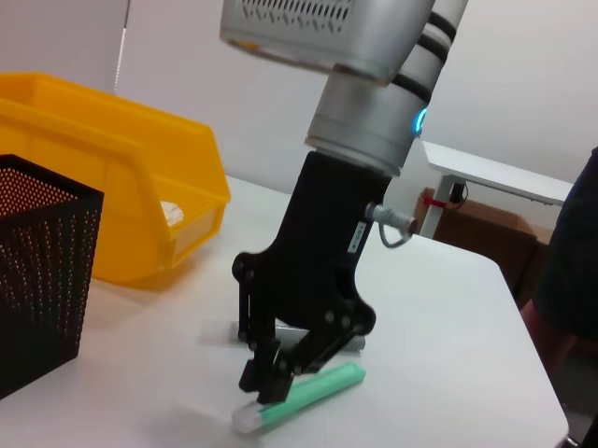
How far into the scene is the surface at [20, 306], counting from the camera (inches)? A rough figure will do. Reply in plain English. The surface at [20, 306] appears at a camera distance of 11 in.
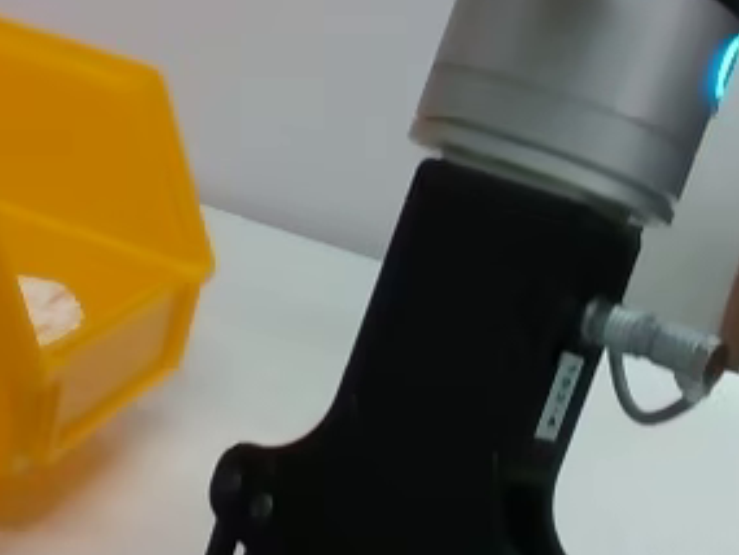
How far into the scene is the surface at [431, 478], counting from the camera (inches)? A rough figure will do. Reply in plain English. The surface at [431, 478] appears at a camera distance of 11 in.
